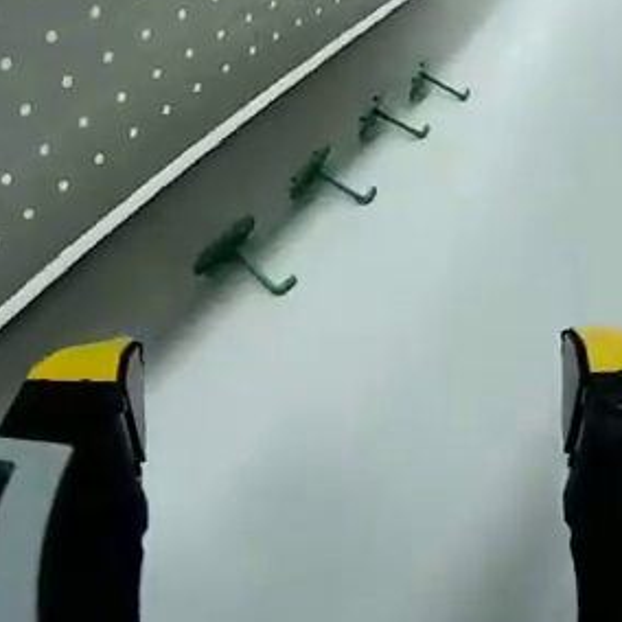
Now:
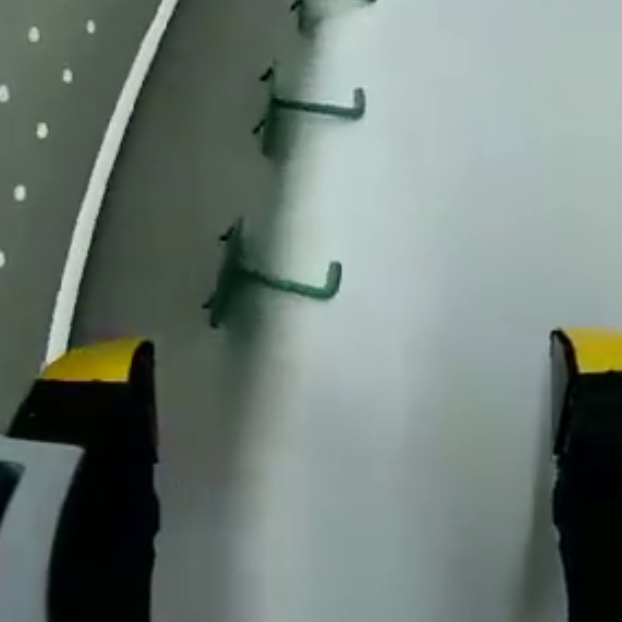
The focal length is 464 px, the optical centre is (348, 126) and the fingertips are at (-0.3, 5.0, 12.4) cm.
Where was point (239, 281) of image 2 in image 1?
[229, 257]
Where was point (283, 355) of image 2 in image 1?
[227, 312]
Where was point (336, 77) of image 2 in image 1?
[366, 175]
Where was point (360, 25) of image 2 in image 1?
[404, 150]
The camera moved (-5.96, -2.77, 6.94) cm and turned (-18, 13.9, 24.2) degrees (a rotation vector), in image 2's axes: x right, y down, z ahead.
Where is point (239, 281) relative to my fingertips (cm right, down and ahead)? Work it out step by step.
Same point in image 1: (229, 257)
Lens distortion: small
Without the rotation = (229, 257) rotated by (18, -13.9, -24.2) degrees = (150, 178)
Parallax in y = 178 − 281 = -103 px
Pixels from centre = 178 − 126 = 52 px
Depth = (focal length × move down − pixels from centre × move ahead) / parallax = (464 × (-2.77) − 52 × 6.94) / (-103) = (-1285.28 − 360.88) / (-103) = -1646.16 / (-103) = 16.0 cm
Right of the camera ≈ -4.0 cm
Down from the camera ≈ 5.7 cm
From the fingertips = (right, down, depth) − fingertips = (-4.0, 5.7, 16.0) − (-0.3, 5.0, 12.4) = (-3.7, 0.7, 3.6) cm
If I closed now, would that point be between the fingertips? no
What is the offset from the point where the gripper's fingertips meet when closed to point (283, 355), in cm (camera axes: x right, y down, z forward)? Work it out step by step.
Same point in image 1: (227, 312)
Lens distortion: significant, but it mostly cancels in the depth
Without the rotation = (227, 312) rotated by (18, -13.9, -24.2) degrees = (175, 223)
Parallax in y = 223 − 355 = -132 px
Pixels from centre = 223 − 126 = 97 px
Depth = (focal length × move down − pixels from centre × move ahead) / parallax = (464 × (-2.77) − 97 × 6.94) / (-132) = (-1285.28 − 673.18) / (-132) = -1958.46 / (-132) = 14.8 cm
Right of the camera ≈ -2.3 cm
Down from the camera ≈ 8.1 cm
From the fingertips = (right, down, depth) − fingertips = (-2.3, 8.1, 14.8) − (-0.3, 5.0, 12.4) = (-2.0, 3.1, 2.4) cm
If I closed now, would that point be between the fingertips? no
